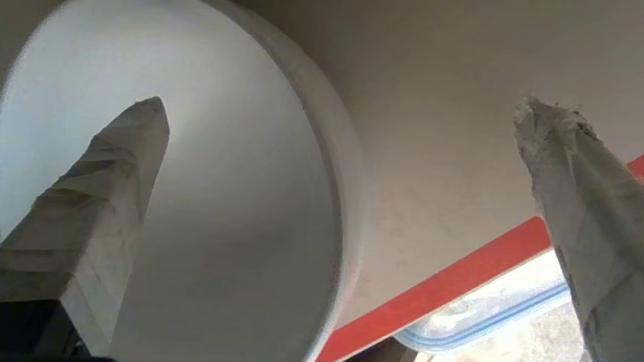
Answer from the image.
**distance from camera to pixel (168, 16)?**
The estimated depth of pixel (168, 16) from the camera is 5.4 inches.

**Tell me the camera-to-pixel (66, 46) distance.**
Pixel (66, 46) sits 5.4 inches from the camera.

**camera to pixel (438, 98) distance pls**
The estimated depth of pixel (438, 98) from the camera is 6.4 inches.

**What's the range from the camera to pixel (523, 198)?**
Along the camera's viewing axis, pixel (523, 198) is 6.2 inches out.

